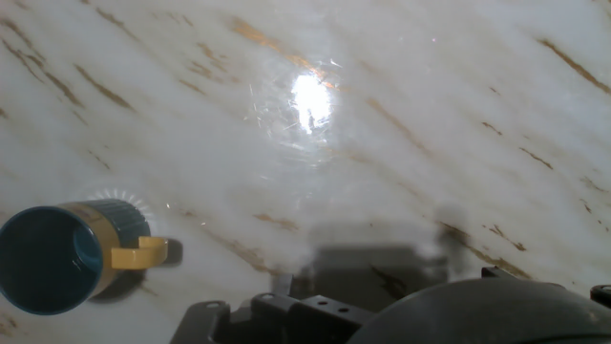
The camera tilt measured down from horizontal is 88°.
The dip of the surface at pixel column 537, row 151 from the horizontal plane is 0°.
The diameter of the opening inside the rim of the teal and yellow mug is 2.9 inches.
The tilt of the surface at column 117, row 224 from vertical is 1°.
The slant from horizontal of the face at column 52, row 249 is 86°.
